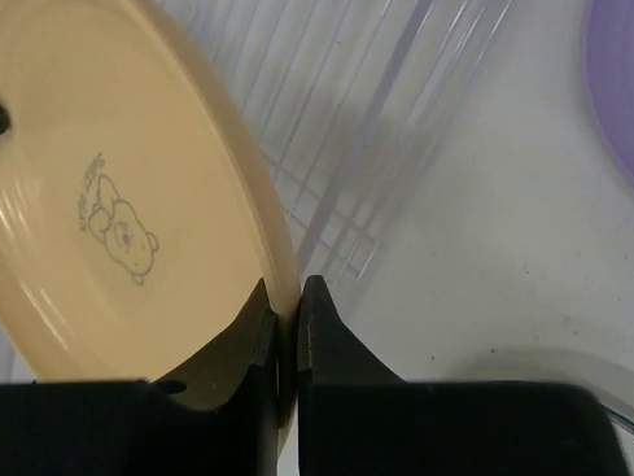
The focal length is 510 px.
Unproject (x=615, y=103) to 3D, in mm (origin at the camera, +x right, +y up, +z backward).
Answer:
(147, 66, -249)

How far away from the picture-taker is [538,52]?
27.3 cm

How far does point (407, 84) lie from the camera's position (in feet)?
1.073

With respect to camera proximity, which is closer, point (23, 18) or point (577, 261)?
point (23, 18)

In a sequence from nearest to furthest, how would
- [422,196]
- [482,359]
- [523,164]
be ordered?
[523,164], [482,359], [422,196]

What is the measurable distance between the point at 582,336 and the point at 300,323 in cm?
21.6

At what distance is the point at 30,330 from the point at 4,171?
0.071m

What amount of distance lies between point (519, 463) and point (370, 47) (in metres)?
0.346

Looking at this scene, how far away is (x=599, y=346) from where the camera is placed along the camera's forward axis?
26.0 centimetres

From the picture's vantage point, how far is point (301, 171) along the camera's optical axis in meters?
0.393

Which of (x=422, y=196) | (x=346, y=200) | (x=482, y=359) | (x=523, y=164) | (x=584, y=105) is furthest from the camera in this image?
(x=346, y=200)

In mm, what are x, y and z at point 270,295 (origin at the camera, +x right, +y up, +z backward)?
(-11, -13, -118)

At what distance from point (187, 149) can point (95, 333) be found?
10.7 centimetres

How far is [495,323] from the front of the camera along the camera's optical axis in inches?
11.63

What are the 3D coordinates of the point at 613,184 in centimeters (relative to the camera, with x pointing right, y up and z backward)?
(14.7, 2.6, -25.2)

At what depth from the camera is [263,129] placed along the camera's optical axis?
41.8 cm

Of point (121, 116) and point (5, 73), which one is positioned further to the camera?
point (5, 73)

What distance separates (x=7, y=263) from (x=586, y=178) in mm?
283

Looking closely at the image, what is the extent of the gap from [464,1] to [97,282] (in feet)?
0.828

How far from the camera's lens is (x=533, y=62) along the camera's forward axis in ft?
0.902

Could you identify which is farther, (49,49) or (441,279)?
(441,279)

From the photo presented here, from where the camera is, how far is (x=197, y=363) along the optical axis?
8.5cm

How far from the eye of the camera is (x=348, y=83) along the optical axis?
1.179ft
